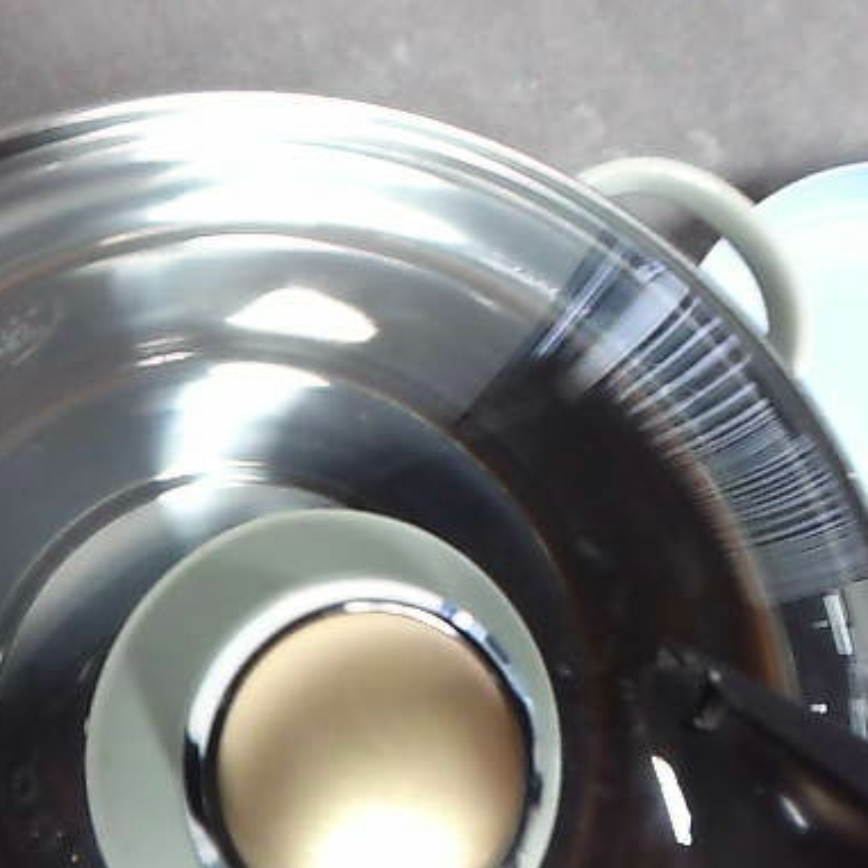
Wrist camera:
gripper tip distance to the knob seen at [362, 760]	0.030 m
